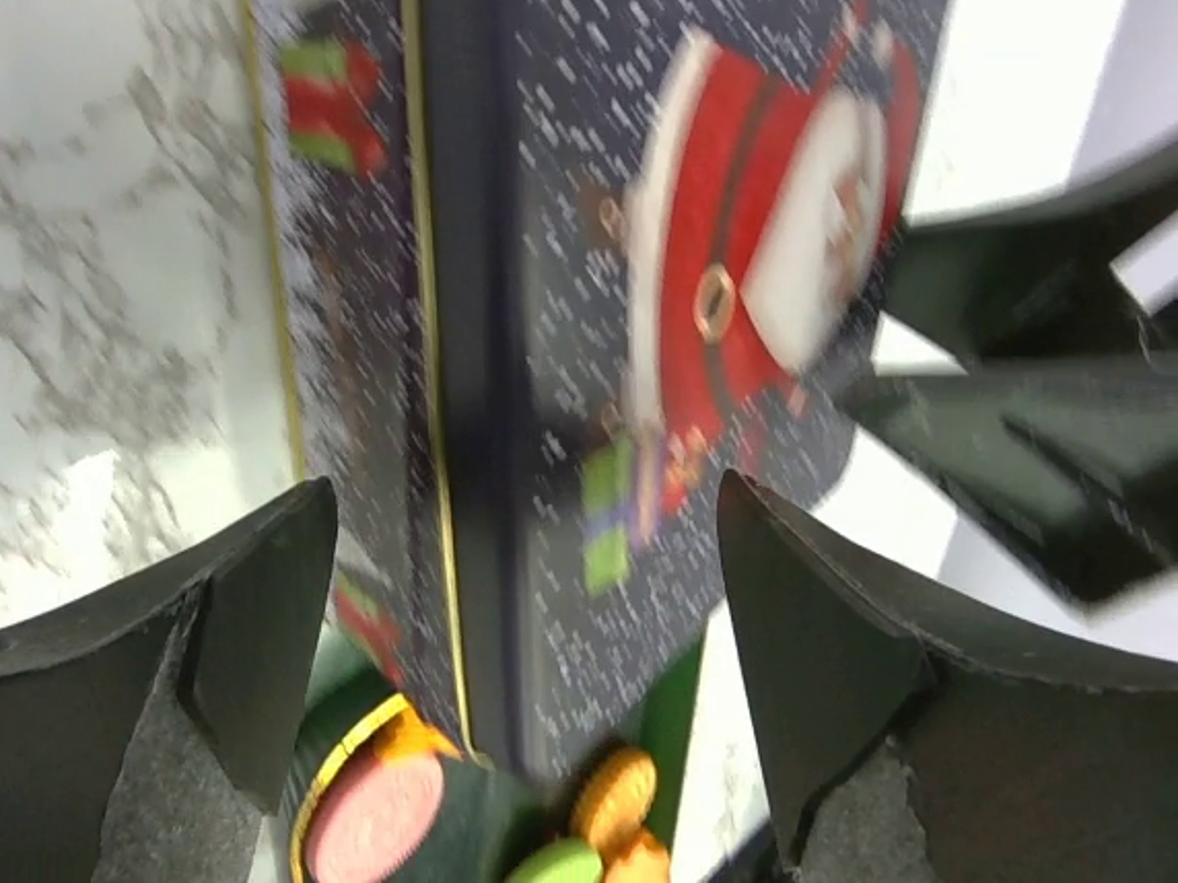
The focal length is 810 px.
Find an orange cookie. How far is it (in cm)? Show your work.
Pixel: (612, 805)
Edges: (589, 842), (647, 755)
Apparent size = sqrt((647 - 589)**2 + (842 - 755)**2) = 105 px
True size ~ 4.2 cm
Distance from the camera = focal length * true size / apparent size = 810 * 4.2 / 105 = 32.4 cm
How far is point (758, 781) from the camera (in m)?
0.53
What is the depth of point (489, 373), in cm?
12.4
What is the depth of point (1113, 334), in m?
0.24
